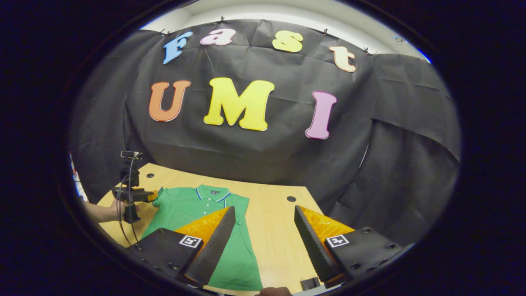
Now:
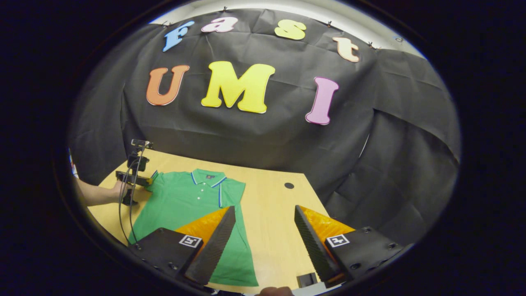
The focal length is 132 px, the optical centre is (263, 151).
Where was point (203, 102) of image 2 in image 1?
[205, 120]
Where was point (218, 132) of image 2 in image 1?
[221, 149]
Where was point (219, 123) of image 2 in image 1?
[221, 141]
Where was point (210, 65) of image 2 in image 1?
[211, 82]
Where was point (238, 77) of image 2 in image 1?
[239, 94]
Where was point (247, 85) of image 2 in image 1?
[248, 102]
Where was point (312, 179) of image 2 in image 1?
[314, 191]
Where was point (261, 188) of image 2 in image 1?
[264, 202]
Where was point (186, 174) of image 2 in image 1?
[191, 189]
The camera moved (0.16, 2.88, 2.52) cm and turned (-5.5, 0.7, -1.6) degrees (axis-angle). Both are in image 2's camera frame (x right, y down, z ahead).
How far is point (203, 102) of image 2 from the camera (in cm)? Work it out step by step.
In image 1: (205, 120)
Lens distortion: too large to triangulate
Depth by eye ≈ 61.3 cm
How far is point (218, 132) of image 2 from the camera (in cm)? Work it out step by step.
In image 1: (221, 149)
Lens distortion: small
Without the rotation = (221, 149) rotated by (5.5, -0.7, 1.6) degrees = (219, 135)
Shift in y = 135 − 132 = 3 px, too small to triangulate
Depth by eye ≈ 68.3 cm
